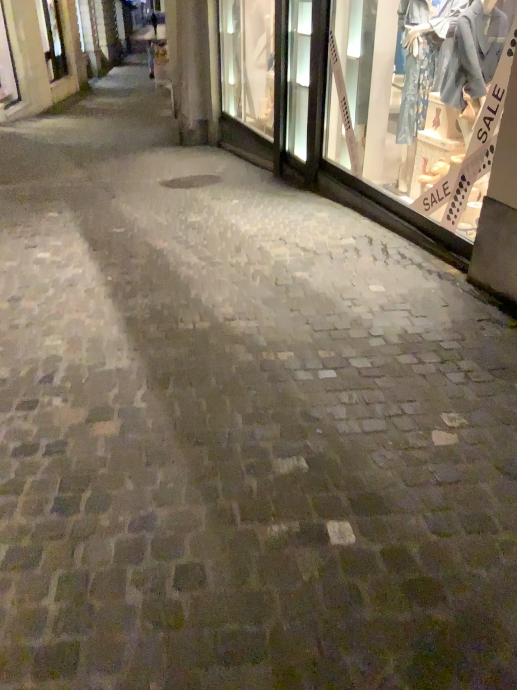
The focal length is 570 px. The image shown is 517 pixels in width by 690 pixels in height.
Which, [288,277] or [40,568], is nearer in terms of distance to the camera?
[40,568]

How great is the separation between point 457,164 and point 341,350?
1.79 m

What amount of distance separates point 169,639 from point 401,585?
59cm

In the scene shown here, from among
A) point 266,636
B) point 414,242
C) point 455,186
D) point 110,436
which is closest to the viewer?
point 266,636

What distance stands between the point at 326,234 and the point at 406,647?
3.54m

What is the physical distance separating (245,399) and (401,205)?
111 inches

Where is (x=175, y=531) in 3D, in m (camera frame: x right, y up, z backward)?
(-0.24, -0.56, -1.65)

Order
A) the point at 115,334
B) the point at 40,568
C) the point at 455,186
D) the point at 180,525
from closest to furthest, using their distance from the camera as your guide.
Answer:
1. the point at 40,568
2. the point at 180,525
3. the point at 115,334
4. the point at 455,186

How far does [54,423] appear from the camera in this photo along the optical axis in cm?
217

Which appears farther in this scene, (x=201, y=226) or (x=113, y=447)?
(x=201, y=226)

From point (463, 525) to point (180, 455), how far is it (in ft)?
3.04

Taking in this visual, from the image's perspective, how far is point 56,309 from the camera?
3.26 metres

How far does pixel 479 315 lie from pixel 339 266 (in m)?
1.10

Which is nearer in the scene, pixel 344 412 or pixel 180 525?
pixel 180 525

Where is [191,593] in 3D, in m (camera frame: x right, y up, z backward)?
(-0.17, -0.65, -1.46)

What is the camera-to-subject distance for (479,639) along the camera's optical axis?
1342 millimetres

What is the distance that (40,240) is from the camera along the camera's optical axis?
15.2ft

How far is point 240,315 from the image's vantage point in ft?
10.2

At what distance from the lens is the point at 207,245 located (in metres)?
4.37

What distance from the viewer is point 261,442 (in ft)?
6.67

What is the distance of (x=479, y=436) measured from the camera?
204 centimetres

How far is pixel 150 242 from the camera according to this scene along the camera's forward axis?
14.6ft

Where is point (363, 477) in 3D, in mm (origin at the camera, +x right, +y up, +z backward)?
(343, -451, -1852)
